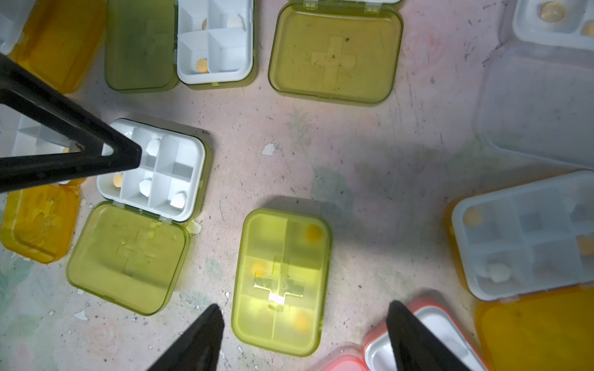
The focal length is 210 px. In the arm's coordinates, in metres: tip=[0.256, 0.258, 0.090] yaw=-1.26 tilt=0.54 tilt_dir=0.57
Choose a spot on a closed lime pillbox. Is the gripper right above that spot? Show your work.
Closed lime pillbox: at (282, 283)
Spot straight below the gripper: (311, 270)
Offset right in the picture ~ -0.022 m
Offset up in the picture ~ -0.010 m
Picture right, in the arm's axes = (cos(yaw), sin(yaw)) = (cos(-1.26), sin(-1.26)) = (0.306, -0.952)
Picture up, in the arm's axes = (-sin(yaw), cos(yaw)) = (0.952, 0.306)
Move = offset right * picture right + offset up * picture up = -0.022 * (0.306, -0.952) + (-0.010) * (0.952, 0.306) = (-0.016, 0.018) m
New position = tip + move = (0.256, 0.258) + (-0.016, 0.018) = (0.240, 0.276) m
Distance to move = sqrt((-0.016)**2 + 0.018**2) = 0.024 m
Lined up (within 0.02 m)? 0.024 >= 0.02, so no
